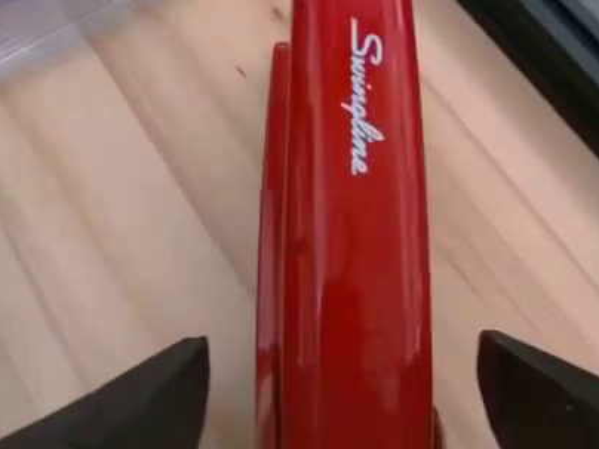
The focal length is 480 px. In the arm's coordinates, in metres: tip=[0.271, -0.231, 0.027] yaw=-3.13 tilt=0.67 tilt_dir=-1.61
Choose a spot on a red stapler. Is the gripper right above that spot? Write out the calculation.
Red stapler: at (349, 254)
Going straight down, the gripper lands at: (346, 351)
Offset right in the picture: about -0.003 m
Offset up in the picture: about 0.014 m
Picture right, in the arm's axes = (cos(yaw), sin(yaw)) = (cos(-3.13), sin(-3.13)) = (-1.000, -0.012)
Picture up, in the arm's axes = (-sin(yaw), cos(yaw)) = (0.012, -1.000)
Move = offset right * picture right + offset up * picture up = -0.003 * (-1.000, -0.012) + 0.014 * (0.012, -1.000) = (0.003, -0.014) m
Target = tip + move = (0.271, -0.231) + (0.003, -0.014) = (0.274, -0.245) m
Length of the move = sqrt(0.003^2 + (-0.014)^2) = 0.014 m
Lined up (within 0.02 m)? 0.014 < 0.02, so yes
